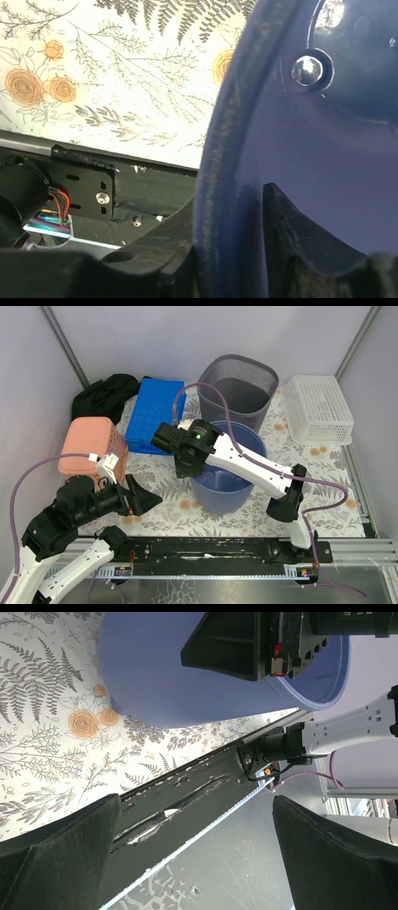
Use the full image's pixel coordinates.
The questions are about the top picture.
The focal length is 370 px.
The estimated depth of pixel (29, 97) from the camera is 398 mm.
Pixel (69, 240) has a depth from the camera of 484 mm.
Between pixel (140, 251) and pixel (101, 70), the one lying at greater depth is pixel (101, 70).
